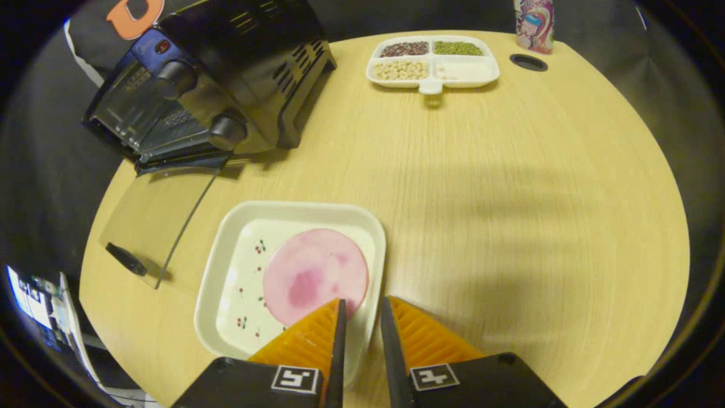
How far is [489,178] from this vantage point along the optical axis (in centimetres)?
17.1

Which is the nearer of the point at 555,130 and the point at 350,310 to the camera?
the point at 350,310

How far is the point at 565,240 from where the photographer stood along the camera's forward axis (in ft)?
0.42

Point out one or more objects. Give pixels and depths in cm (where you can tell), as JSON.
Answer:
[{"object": "oven", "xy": [231, 61], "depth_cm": 14.9}, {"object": "black cap", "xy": [529, 62], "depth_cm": 23.3}, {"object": "white square plate", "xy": [231, 285], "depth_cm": 18.2}, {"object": "bottle", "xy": [532, 11]}]

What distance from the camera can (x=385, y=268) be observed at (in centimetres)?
15.9

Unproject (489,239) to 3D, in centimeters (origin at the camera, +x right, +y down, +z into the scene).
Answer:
(8.4, 2.6, 14.9)

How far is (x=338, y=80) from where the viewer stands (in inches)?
11.89

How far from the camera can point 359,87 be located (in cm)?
27.8

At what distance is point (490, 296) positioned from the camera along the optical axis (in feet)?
0.43

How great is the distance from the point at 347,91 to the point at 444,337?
296 millimetres

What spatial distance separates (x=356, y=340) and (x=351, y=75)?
340 millimetres

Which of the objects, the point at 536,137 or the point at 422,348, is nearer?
the point at 422,348

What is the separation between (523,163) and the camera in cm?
16.8

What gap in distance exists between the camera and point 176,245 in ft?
0.78

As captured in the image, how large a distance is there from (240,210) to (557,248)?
0.827 feet

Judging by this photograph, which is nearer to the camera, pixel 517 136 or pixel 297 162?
pixel 517 136

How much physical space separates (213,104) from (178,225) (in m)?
0.19

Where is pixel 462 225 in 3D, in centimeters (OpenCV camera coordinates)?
(6.7, 1.7, 15.9)
